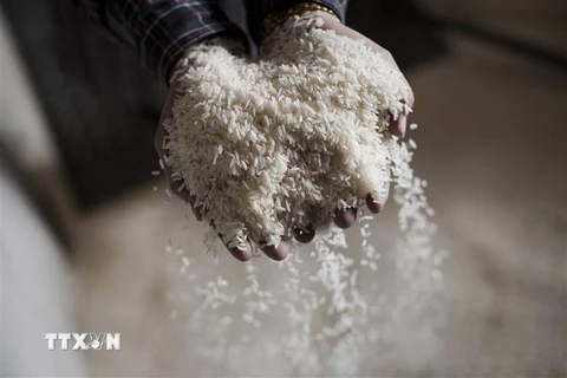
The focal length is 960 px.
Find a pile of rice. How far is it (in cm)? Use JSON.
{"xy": [285, 132], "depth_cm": 63.4}
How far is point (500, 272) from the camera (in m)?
0.945
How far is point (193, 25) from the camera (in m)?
0.722
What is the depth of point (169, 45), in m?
0.724
